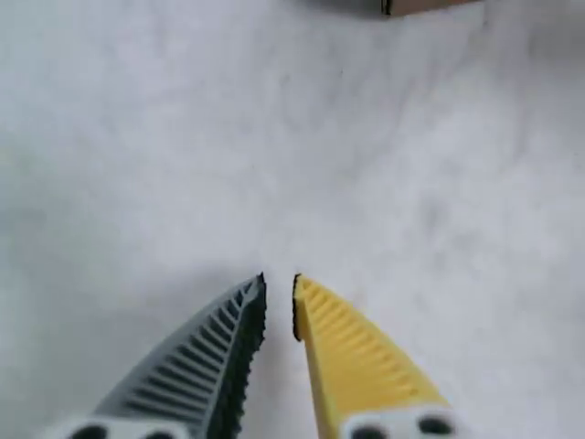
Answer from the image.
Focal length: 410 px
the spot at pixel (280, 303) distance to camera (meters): 0.143
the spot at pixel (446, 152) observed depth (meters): 0.148
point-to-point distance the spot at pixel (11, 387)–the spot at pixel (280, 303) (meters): 0.100
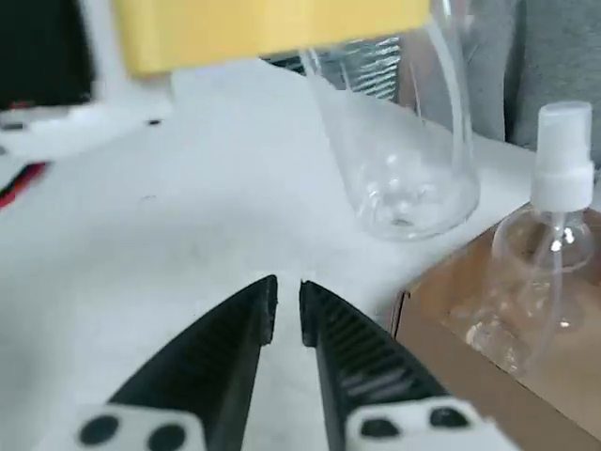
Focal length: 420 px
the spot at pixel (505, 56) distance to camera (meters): 0.434
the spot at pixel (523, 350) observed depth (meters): 0.246
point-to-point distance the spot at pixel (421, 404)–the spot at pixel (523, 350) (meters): 0.197
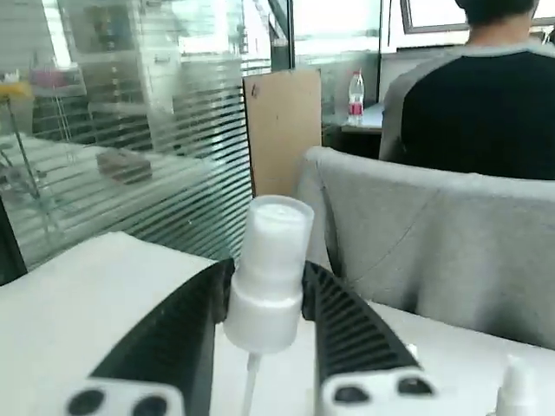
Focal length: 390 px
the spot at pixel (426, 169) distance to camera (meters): 0.438
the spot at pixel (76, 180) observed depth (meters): 0.711
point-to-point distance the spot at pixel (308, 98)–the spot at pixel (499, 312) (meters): 0.822
